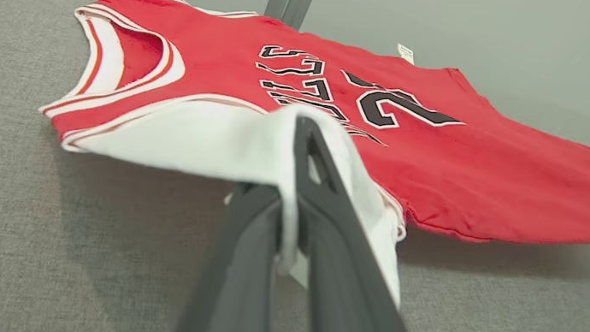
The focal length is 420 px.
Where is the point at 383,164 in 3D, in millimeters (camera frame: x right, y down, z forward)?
(57, -2, 271)

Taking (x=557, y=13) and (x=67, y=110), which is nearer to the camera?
(x=67, y=110)

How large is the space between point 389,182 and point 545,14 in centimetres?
79.1

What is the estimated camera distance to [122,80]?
26.8 cm

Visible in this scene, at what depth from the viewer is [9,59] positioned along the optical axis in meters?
0.25

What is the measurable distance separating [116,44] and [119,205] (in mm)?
149

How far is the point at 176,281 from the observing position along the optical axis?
197mm

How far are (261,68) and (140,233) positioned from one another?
0.18m

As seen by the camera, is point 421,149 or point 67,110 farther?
point 421,149

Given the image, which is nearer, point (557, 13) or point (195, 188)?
point (195, 188)

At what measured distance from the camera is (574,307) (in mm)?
289

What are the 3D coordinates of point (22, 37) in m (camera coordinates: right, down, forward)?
(-0.188, -0.088, 0.268)

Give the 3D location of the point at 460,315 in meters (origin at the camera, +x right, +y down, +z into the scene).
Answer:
(0.093, 0.083, 0.248)

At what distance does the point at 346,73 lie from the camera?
0.39m

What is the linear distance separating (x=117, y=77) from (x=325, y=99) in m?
0.16

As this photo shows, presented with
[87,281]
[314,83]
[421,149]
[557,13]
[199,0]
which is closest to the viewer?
[87,281]

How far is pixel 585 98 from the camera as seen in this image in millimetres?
1020

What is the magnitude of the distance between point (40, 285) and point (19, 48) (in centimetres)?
17.2

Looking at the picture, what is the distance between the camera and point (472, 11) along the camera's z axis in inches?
31.15

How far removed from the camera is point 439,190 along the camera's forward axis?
0.886 ft

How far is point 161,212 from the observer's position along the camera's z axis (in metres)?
0.22

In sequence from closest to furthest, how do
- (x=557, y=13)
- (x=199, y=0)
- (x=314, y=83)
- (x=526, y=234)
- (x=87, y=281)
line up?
(x=87, y=281), (x=526, y=234), (x=314, y=83), (x=199, y=0), (x=557, y=13)

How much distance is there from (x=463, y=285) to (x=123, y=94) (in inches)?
9.38
